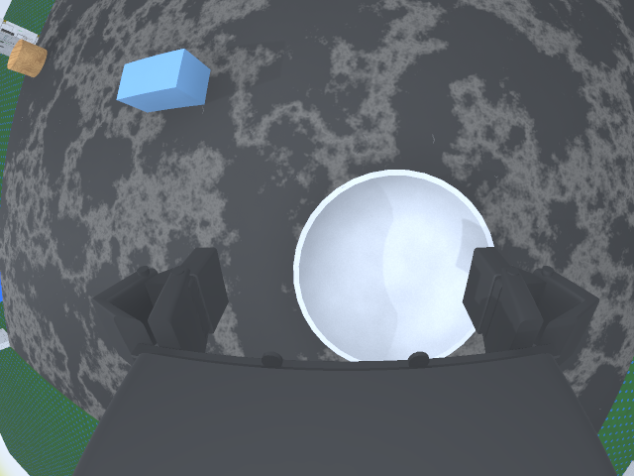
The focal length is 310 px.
<question>distance the bowl seen at x=389, y=267 and the cylinder seen at x=38, y=62</question>
<answer>461 mm.</answer>
<question>distance the surface at x=357, y=246 and the block seen at x=164, y=81</question>
<answer>160 mm.</answer>
<question>distance the surface at x=257, y=302 and the surface at x=460, y=272</question>
<answer>129 mm.</answer>
<question>distance the surface at x=376, y=78 and the surface at x=483, y=122</question>
<answer>73 mm.</answer>
<question>distance the surface at x=463, y=10 and the surface at x=19, y=103</question>
<answer>514 mm.</answer>
<question>please estimate depth for the block seen at x=164, y=81</question>
<answer>165 mm.</answer>
<question>Compare the surface at x=19, y=103 with the bowl seen at x=389, y=267: which one is closer to the camera?</question>
<answer>The bowl seen at x=389, y=267.</answer>
<question>How far off is the cylinder seen at x=38, y=62 from whoever took this picture?</question>
<answer>234 mm.</answer>
